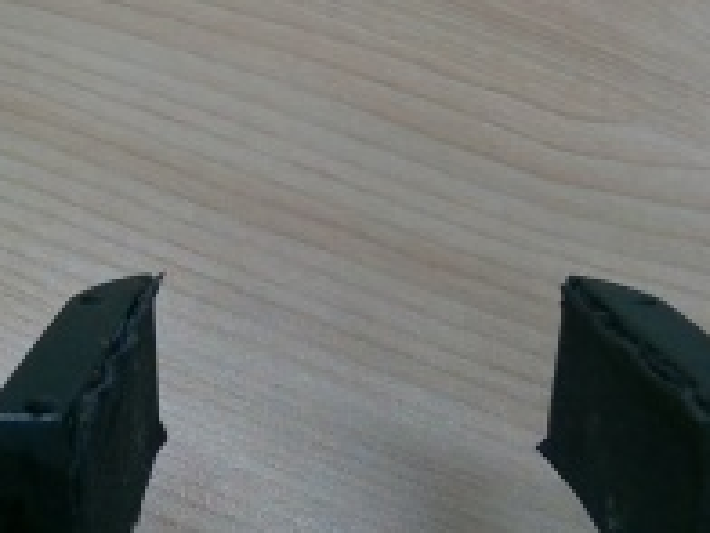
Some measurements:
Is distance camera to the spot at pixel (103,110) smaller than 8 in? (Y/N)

Y

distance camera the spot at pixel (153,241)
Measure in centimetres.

About 14.7 cm

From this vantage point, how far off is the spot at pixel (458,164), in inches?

About 6.4 in

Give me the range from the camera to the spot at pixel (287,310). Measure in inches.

About 5.6 in

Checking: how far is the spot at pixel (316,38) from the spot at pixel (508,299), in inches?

About 3.0 in

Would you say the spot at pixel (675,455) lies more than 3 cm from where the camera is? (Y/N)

Y

